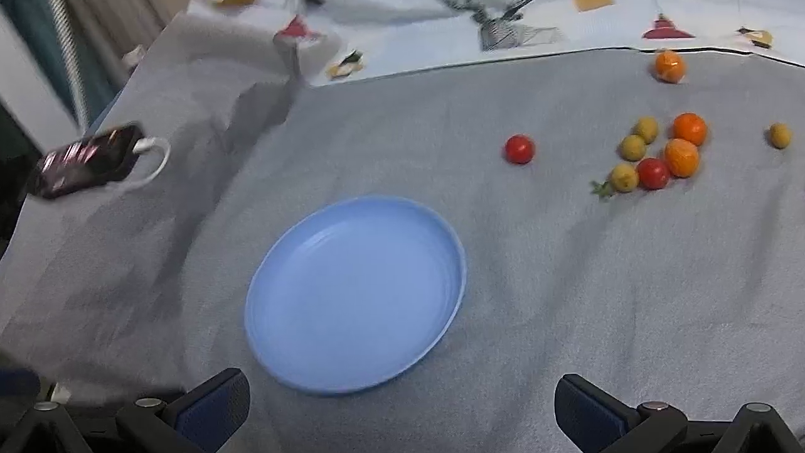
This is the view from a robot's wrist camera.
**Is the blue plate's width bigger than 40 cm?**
Nope

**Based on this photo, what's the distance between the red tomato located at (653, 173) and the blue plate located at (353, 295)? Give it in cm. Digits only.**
29.9

